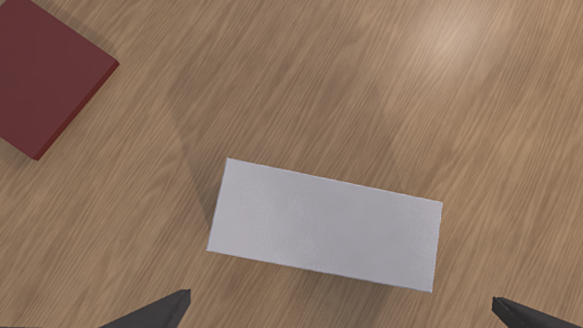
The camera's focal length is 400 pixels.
Of the two, the tile seen at <44, 76> and the box seen at <325, 226>, the farther is the tile.
The real-world distance between the surface at <190, 249> and the box seen at <325, 226> is approximately 112 mm.
Relative to the camera, the surface at <5, 110> sits at a depth of 293 mm.
